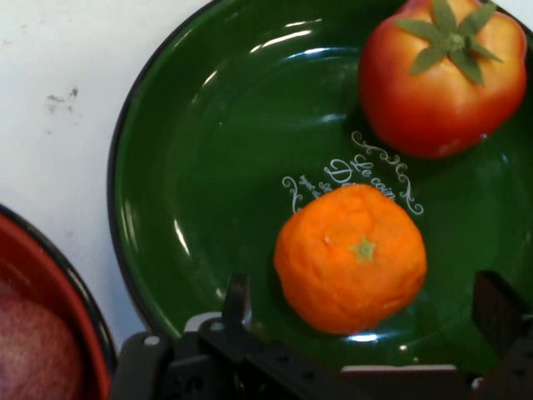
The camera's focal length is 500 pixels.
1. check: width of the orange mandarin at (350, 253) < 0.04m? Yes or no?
no
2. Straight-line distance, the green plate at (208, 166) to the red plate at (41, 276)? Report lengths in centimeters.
9.3cm
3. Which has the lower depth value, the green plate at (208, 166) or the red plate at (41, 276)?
the red plate
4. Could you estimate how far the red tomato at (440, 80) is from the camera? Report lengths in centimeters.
20.8cm
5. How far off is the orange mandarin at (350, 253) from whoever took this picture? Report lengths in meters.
0.194m
